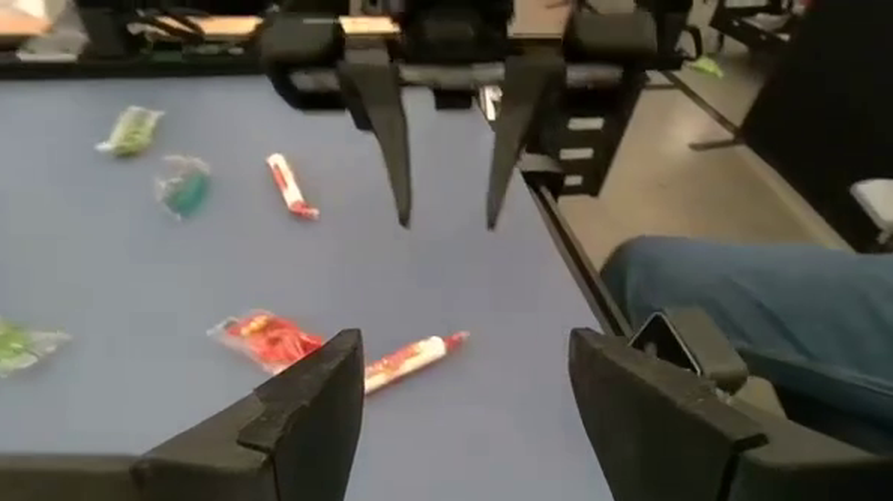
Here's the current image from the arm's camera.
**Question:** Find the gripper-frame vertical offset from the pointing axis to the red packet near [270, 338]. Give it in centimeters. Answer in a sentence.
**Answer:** The up/down move of the end effector in its own frame that lines it up with the red packet near [270, 338] is 6.8cm down.

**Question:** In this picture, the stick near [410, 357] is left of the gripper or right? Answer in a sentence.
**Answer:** Relative to the gripper, the stick near [410, 357] is on the left.

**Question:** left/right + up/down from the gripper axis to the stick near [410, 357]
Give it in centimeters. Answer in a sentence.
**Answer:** To center the stick near [410, 357] on the tool axis, the gripper moves 1.6cm left and 7.5cm down.

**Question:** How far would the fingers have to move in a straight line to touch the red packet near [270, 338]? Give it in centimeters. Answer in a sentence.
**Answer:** The Euclidean distance from the gripper fingertips to the red packet near [270, 338] is 18.2cm.

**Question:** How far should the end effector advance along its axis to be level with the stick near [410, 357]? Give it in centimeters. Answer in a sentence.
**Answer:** Moving straight along its axis, the tool tip reaches the level of the stick near [410, 357] after 13.2cm.

